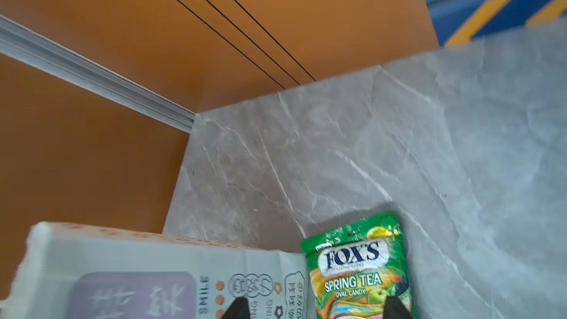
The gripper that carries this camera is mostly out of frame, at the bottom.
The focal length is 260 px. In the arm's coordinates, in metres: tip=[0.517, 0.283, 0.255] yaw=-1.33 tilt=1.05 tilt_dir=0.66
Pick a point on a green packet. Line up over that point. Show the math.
Green packet: pixel (354, 257)
Where the gripper would land: (446, 299)
Gap right in the image ≈ -0.087 m
Gap up in the image ≈ 0.042 m
Image right, in the arm's axes = (cos(yaw), sin(yaw)) = (cos(-1.33), sin(-1.33)) = (0.238, -0.971)
Image up, in the arm's axes = (-sin(yaw), cos(yaw)) = (0.971, 0.238)
Move = gap right * image right + gap up * image up = -0.087 * (0.238, -0.971) + 0.042 * (0.971, 0.238) = (0.020, 0.094) m
Goal = tip + move = (0.517, 0.283) + (0.020, 0.094) = (0.537, 0.377) m
Distance to move = sqrt(0.020^2 + 0.094^2) = 0.096 m
Lined up before the move (within 0.02 m)? 0.096 >= 0.02, so no
